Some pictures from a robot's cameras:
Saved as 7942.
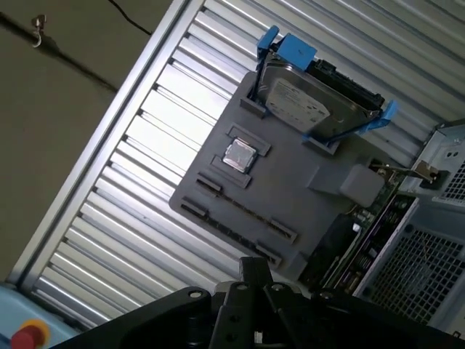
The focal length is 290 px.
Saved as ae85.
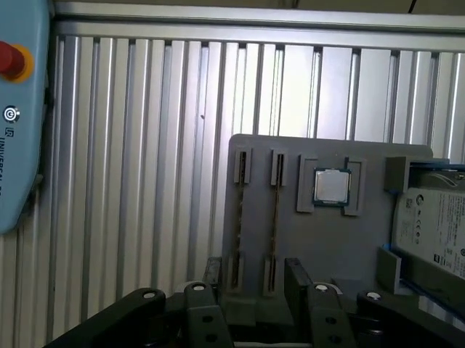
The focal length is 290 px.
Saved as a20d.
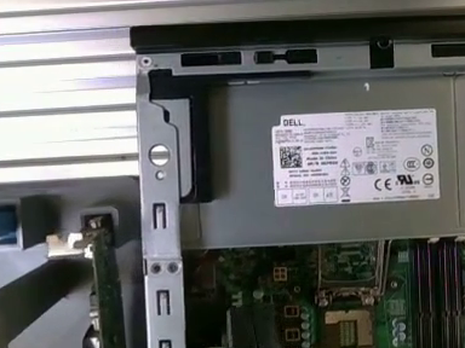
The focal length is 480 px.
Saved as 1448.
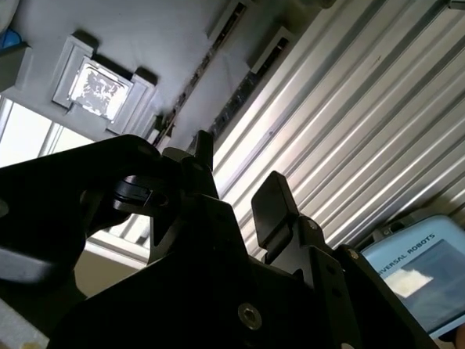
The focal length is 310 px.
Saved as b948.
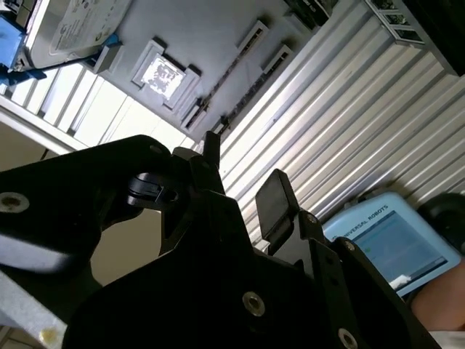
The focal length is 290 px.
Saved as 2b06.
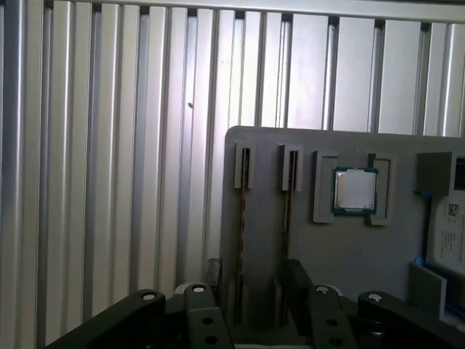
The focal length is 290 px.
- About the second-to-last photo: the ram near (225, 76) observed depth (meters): 0.333
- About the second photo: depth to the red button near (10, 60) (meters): 0.257
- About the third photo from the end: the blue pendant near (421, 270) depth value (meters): 0.347
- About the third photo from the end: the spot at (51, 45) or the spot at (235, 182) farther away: spot at (235, 182)
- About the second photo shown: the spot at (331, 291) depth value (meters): 0.109
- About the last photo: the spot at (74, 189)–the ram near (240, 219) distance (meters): 0.143
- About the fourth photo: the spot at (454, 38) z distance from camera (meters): 0.247
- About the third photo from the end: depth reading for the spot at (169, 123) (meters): 0.247
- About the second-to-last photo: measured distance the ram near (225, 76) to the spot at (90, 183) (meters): 0.280
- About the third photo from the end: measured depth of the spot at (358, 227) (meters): 0.350
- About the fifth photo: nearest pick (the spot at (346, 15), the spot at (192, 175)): spot at (192, 175)
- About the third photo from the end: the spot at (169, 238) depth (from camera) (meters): 0.098
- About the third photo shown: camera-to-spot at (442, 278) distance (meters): 0.366
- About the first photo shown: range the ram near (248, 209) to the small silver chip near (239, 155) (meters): 0.070
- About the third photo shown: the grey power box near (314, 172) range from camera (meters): 0.224
